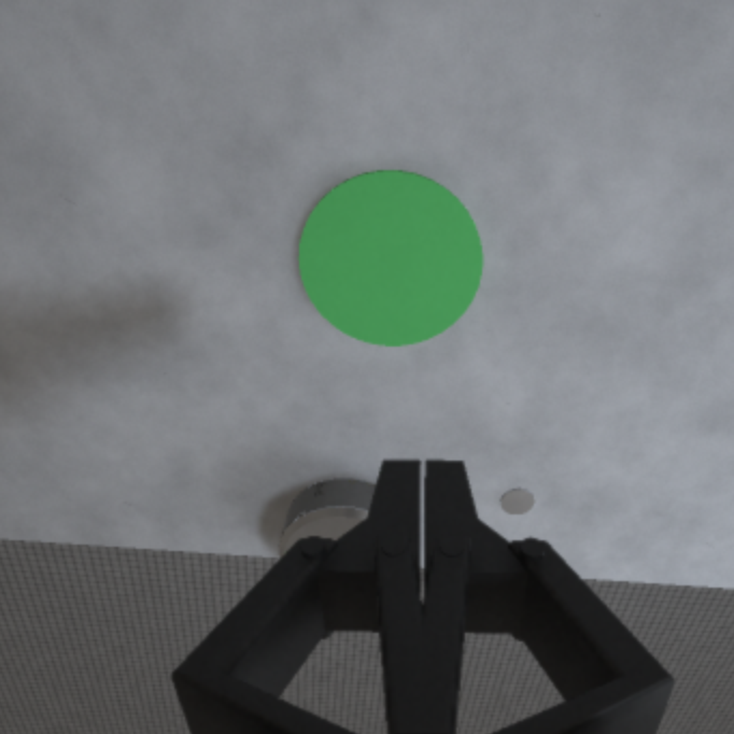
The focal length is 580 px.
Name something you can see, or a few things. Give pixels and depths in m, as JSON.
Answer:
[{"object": "coin", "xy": [517, 502], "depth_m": 0.394}, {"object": "coaster", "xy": [390, 257], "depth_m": 0.308}]

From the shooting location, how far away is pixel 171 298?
334mm

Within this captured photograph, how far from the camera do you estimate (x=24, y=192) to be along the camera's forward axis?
0.309m

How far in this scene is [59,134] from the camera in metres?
0.293

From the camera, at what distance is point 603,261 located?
304mm

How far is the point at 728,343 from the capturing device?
32.4 centimetres

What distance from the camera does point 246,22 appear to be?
0.261 metres

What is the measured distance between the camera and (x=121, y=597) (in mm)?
1861
